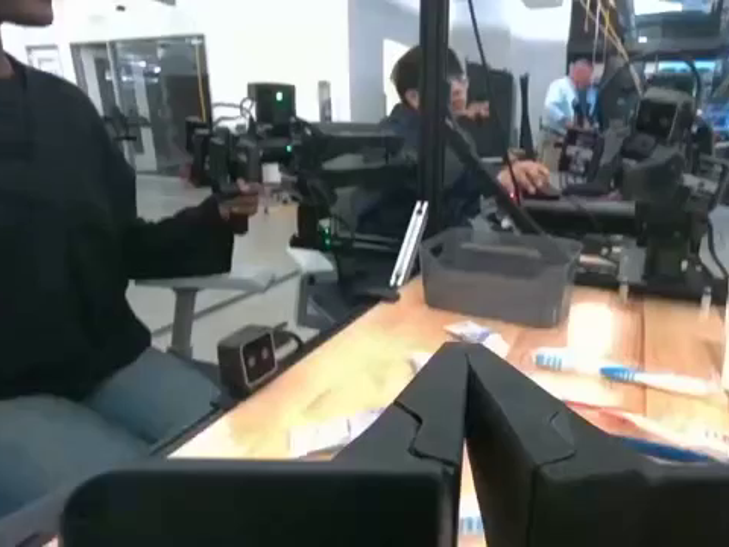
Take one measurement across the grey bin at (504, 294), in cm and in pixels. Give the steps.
True span ≈ 18.8 cm
Opposite edges: (421, 264), (570, 286)
Span in the image = √((570 - 421)² + (286 - 264)²) = 151 px
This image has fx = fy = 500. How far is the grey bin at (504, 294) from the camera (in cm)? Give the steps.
Distance = focal length × true span / span in the image = 500 × 18.8 / 151 = 62.3 cm
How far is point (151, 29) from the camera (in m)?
3.653
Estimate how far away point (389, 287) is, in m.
0.715
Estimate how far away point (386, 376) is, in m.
0.487
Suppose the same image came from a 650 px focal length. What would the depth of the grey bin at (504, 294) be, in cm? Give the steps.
Distance = focal length × true span / span in the image = 650 × 18.8 / 151 = 80.9 cm
